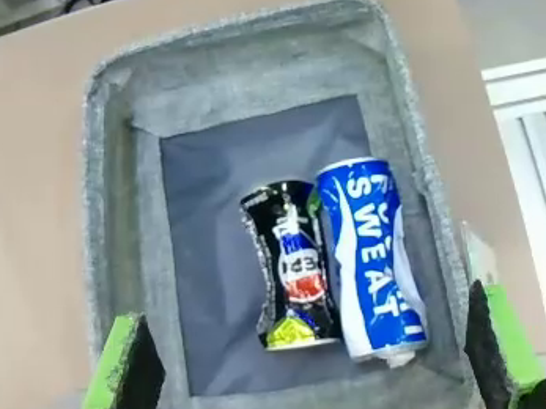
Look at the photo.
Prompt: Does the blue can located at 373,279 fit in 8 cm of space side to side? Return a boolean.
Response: True

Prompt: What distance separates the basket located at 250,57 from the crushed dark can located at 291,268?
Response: 16.8 cm

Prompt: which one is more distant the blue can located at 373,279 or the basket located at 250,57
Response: The basket

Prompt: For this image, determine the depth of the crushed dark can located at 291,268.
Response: 35.2 cm

